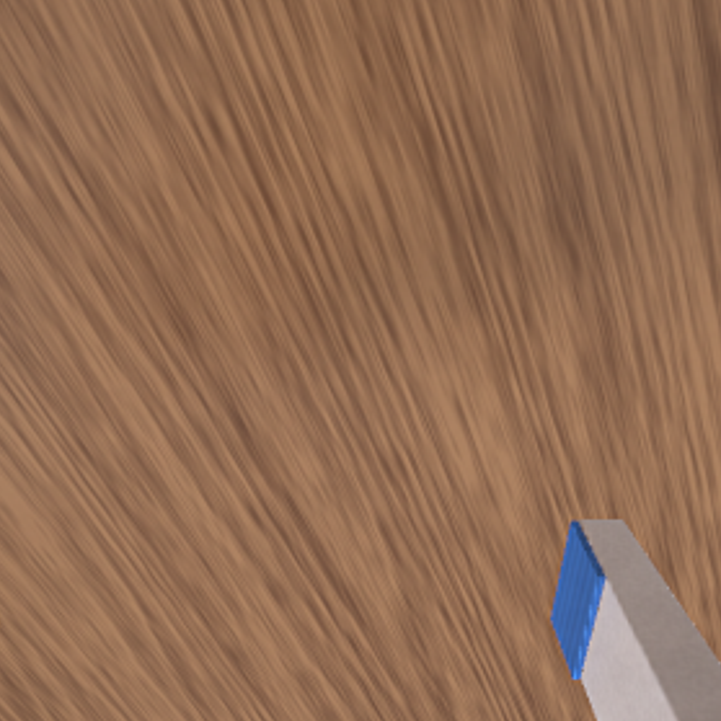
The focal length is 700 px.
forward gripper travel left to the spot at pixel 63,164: 5 cm
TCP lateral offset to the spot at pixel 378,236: right by 2 cm
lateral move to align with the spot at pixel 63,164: left by 4 cm
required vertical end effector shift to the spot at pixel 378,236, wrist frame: up by 4 cm
